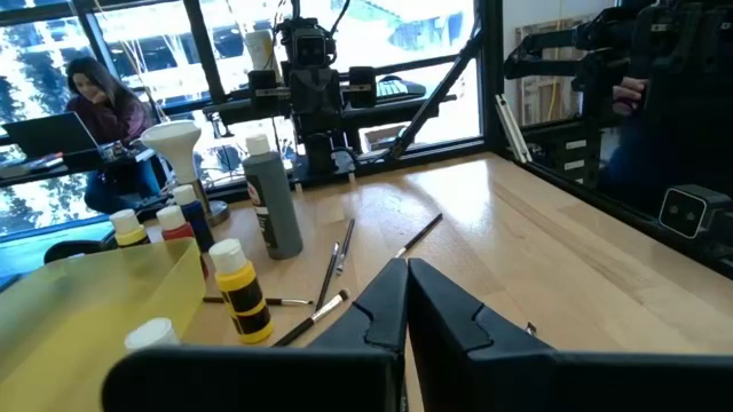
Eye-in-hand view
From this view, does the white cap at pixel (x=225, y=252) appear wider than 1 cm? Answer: yes
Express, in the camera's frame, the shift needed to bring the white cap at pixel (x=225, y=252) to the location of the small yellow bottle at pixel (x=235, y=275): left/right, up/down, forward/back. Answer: right 0.6 cm, down 2.1 cm, forward 0.8 cm
